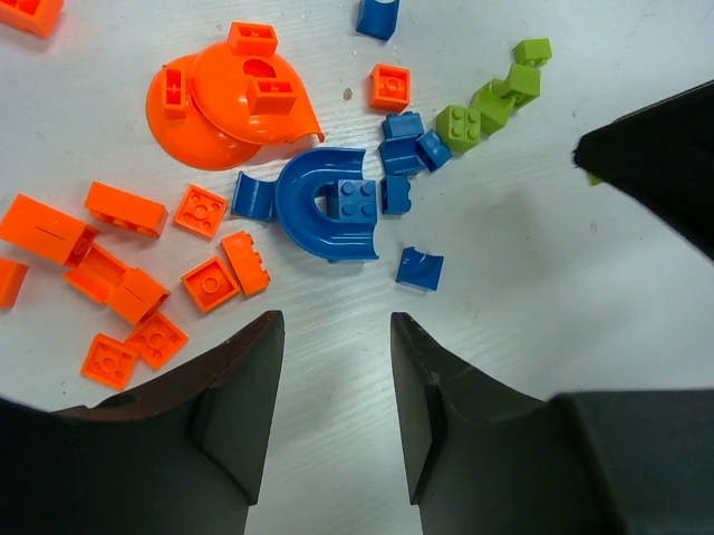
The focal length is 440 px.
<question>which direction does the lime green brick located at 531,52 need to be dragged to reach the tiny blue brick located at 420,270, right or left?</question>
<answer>left</answer>
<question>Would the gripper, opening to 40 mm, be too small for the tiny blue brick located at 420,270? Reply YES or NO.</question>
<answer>NO</answer>
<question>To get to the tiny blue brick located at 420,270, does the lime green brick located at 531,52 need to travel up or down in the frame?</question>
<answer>down</answer>
